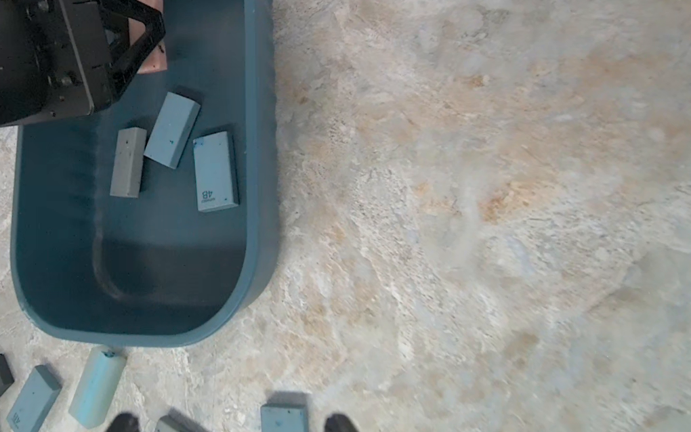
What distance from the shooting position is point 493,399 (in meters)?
0.245

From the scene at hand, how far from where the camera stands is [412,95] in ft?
0.874

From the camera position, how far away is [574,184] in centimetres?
24.8

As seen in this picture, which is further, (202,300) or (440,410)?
(202,300)

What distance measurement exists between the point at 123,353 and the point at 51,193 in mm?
111

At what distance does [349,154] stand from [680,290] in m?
0.153

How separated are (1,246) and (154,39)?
21.7 cm

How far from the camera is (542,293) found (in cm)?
24.6

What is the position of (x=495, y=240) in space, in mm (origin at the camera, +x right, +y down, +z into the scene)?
(69, 10, 252)

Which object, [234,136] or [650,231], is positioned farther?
[234,136]

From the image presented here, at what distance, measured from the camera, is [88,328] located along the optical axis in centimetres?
22.9

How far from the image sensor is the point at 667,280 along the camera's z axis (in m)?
0.238

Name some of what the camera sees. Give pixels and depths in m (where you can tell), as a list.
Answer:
- light blue eraser (214,171): 0.272 m
- storage box (261,56)

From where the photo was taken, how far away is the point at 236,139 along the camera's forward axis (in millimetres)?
282

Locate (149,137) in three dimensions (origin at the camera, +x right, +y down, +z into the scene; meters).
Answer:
(-0.138, -0.051, 0.295)

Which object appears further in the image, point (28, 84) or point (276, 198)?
point (276, 198)

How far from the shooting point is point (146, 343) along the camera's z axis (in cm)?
21.5

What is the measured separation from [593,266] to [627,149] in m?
0.052
